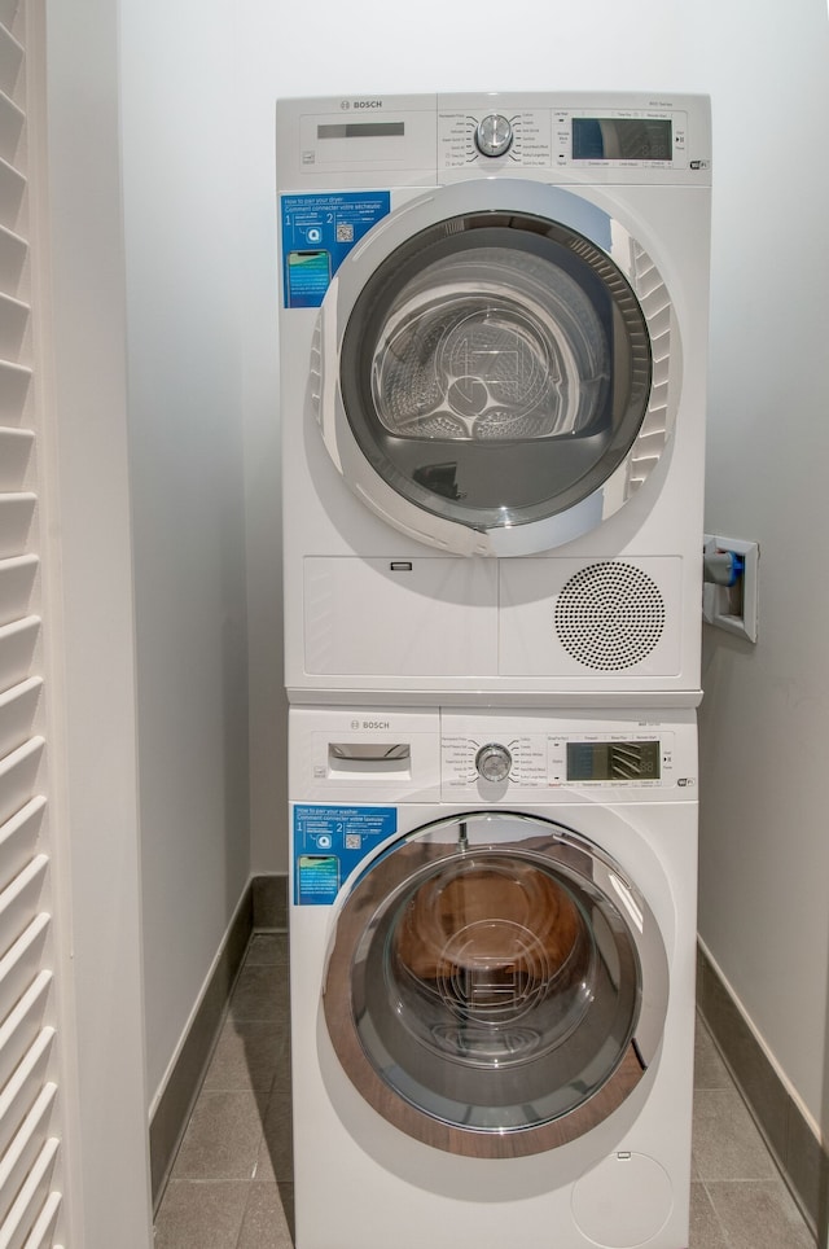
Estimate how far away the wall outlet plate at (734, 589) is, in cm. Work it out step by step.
Endpoints: (732, 538), (728, 633)
Actual size ~ 18.8 cm
Size in the image = sqrt((732 - 728)**2 + (633 - 538)**2) = 95 px
Focal length ~ 920 px
Depth = focal length * actual size / size in the image = 920 * 18.8 / 95 = 182.1 cm
